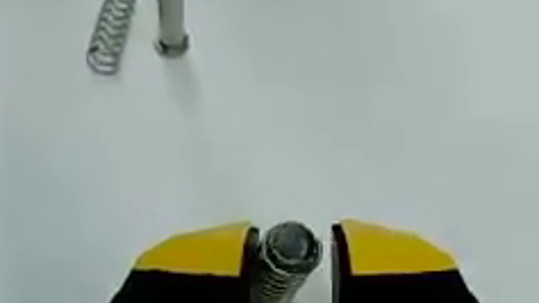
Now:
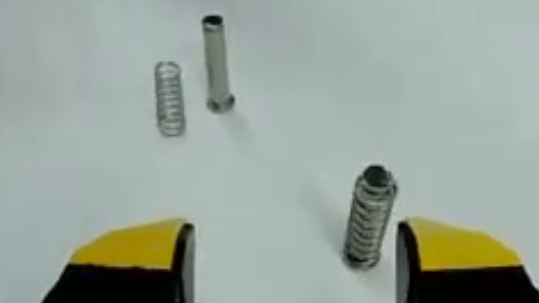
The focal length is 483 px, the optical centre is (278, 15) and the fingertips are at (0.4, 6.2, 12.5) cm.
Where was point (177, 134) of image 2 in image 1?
[109, 72]
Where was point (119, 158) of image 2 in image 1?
[42, 88]
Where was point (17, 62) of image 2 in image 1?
out of view
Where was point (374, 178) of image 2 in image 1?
[290, 250]
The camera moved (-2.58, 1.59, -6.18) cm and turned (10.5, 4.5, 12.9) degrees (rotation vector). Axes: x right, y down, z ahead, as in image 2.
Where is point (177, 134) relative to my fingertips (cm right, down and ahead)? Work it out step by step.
Same point in image 1: (109, 72)
Lens distortion: small
With the camera's turn undone = (109, 72) rotated by (-10.5, -4.5, -12.9) degrees = (85, 212)
Shift in x = 85 - 177 = -92 px
Pixels from centre = 85 - 278 = -193 px
Depth = (focal length · move right - pixels from centre · move ahead) / shift = (483 · (-2.58) - (-193) · (-6.18)) / (-92) = (-1246.14 - 1192.74) / (-92) = -2438.88 / (-92) = 26.5 cm
Right of the camera ≈ -5.8 cm
Down from the camera ≈ 6.7 cm
Offset = (right, down, depth) - fingertips = (-5.8, 6.7, 26.5) - (0.4, 6.2, 12.5) = (-6.2, 0.5, 14.0) cm
Between the fingers? no
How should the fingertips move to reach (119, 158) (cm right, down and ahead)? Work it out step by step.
Same point in image 1: (42, 88)
Lens distortion: too large to triangulate
Depth by eye ≈ 24.0 cm
Right of the camera ≈ -8.5 cm
Down from the camera ≈ 7.6 cm
Offset = (right, down, depth) - fingertips = (-8.5, 7.6, 24.0) - (0.4, 6.2, 12.5) = (-8.9, 1.4, 11.5) cm
Between the fingers? no
